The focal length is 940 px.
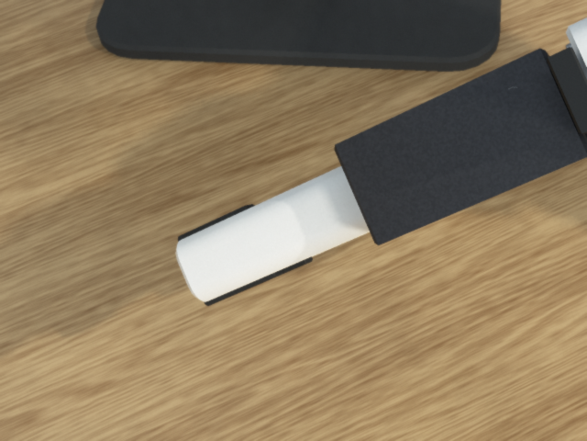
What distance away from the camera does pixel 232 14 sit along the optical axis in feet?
1.688

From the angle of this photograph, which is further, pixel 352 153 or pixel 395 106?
pixel 395 106

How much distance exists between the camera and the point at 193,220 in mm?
443

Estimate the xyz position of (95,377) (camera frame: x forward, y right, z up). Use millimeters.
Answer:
(397, -83, -66)

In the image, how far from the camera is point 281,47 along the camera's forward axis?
0.495m

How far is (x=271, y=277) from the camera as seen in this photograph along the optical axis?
28.1 cm

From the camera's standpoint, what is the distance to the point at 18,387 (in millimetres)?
397

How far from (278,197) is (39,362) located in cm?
17.9

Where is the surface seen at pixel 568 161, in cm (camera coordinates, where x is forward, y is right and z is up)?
(23.4, 6.8, 1.5)

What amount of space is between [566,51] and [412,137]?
5.2 cm

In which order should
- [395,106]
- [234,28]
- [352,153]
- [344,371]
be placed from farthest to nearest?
[234,28], [395,106], [344,371], [352,153]

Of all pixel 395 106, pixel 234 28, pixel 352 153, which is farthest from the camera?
pixel 234 28

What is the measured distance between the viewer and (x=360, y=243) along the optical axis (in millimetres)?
427

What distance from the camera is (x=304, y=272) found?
420 mm

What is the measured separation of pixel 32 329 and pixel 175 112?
0.450 ft

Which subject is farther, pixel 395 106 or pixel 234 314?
pixel 395 106

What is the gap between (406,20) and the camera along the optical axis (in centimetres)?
49.9

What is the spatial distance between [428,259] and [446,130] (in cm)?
18.1

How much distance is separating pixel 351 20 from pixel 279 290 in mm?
167

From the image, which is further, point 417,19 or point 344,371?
point 417,19

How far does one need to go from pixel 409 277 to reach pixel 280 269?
14.6 cm

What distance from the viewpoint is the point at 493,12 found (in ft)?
1.632

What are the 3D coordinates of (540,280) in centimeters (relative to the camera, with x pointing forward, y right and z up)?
(40.7, 10.6, -2.6)
